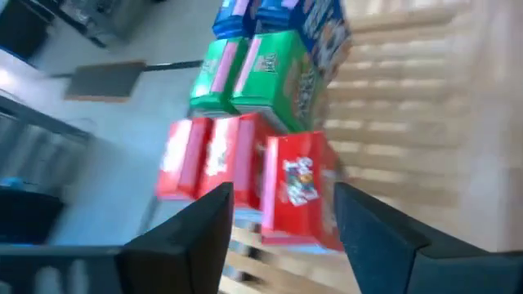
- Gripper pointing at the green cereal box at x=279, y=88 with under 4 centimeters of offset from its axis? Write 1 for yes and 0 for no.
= 1
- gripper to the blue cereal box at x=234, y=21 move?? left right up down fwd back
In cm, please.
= 3.8 left / 8.4 up / 18.4 forward
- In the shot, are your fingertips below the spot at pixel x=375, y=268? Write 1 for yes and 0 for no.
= 0
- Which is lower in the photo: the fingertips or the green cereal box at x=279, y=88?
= the fingertips
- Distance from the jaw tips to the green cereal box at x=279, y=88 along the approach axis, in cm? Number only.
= 11.7
